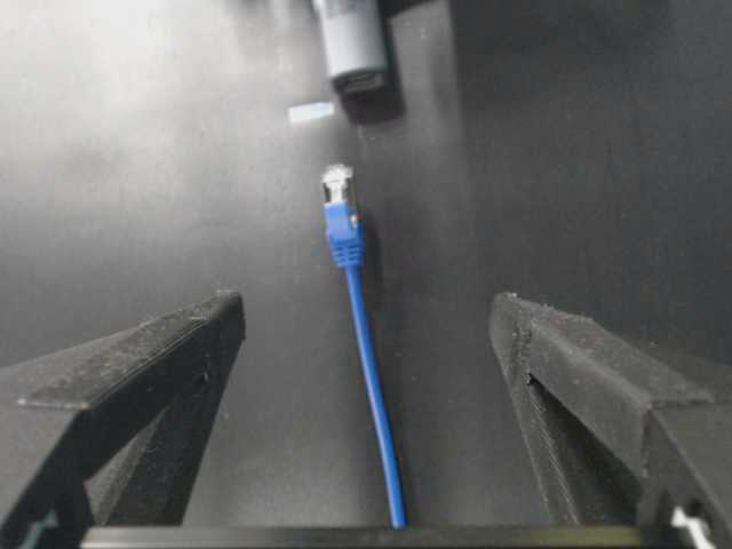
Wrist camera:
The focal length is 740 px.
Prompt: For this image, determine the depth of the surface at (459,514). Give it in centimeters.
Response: 26.1cm

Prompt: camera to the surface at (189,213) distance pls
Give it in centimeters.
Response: 29.7cm

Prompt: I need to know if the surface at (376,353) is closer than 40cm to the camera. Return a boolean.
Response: True

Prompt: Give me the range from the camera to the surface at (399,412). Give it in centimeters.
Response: 27.1cm

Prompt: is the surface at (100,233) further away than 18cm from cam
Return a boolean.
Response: True

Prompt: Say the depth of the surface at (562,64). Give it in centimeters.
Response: 29.0cm

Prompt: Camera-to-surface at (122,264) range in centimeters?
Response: 29.6cm

